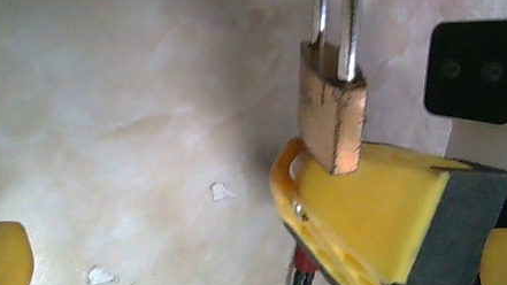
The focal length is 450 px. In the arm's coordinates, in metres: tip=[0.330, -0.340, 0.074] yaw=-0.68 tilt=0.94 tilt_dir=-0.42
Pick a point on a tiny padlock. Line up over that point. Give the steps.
Tiny padlock: at (332, 97)
Spot straight below the gripper: (96, 174)
Gap right in the image ≈ 0.028 m
Gap up in the image ≈ 0.027 m
Image right, in the arm's axes = (cos(yaw), sin(yaw)) = (cos(-0.68), sin(-0.68)) = (0.778, -0.629)
Image up, in the arm's axes = (-sin(yaw), cos(yaw)) = (0.629, 0.778)
Move = gap right * image right + gap up * image up = 0.028 * (0.778, -0.629) + 0.027 * (0.629, 0.778) = (0.039, 0.003) m
Target = tip + move = (0.330, -0.340) + (0.039, 0.003) = (0.369, -0.337) m
Distance to move = sqrt(0.039^2 + 0.003^2) = 0.039 m
Lined up before the move (within 0.02 m)? 0.039 >= 0.02, so no
